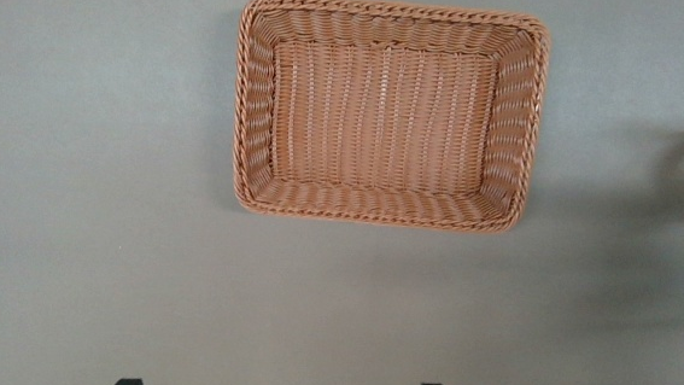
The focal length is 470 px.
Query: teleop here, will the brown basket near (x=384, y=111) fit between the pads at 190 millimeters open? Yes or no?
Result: No.
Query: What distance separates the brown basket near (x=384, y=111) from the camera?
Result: Around 23.1 inches.
